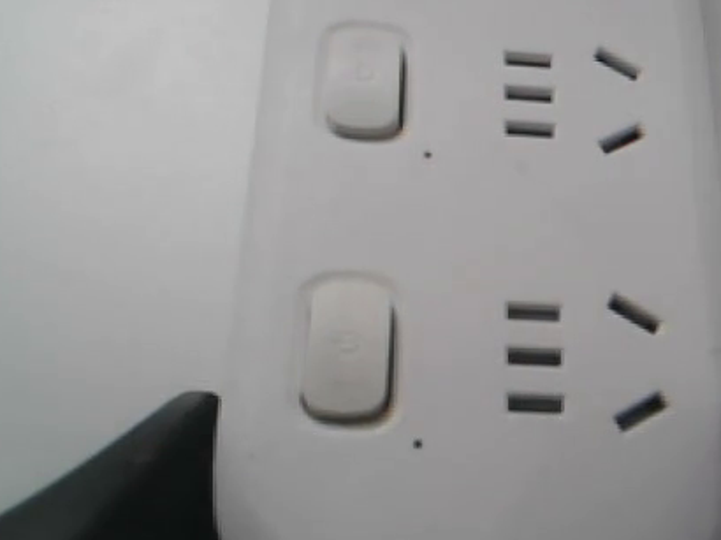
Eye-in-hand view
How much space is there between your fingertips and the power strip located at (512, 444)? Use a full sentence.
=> Measured from the fingertips, the power strip located at (512, 444) is 14 mm away.
